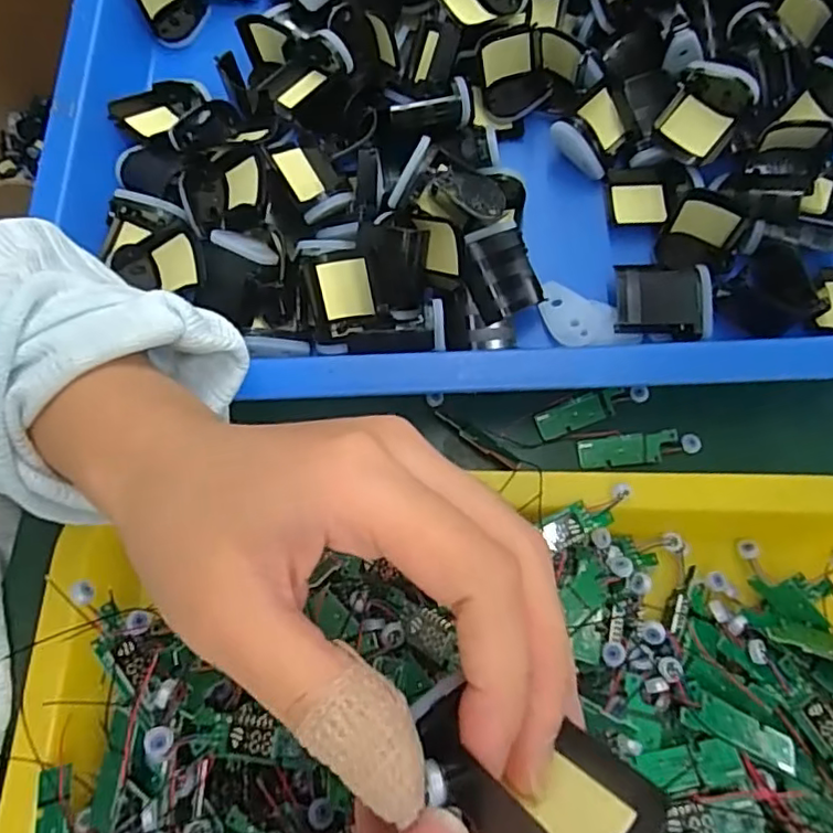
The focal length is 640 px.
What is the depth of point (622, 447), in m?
0.278
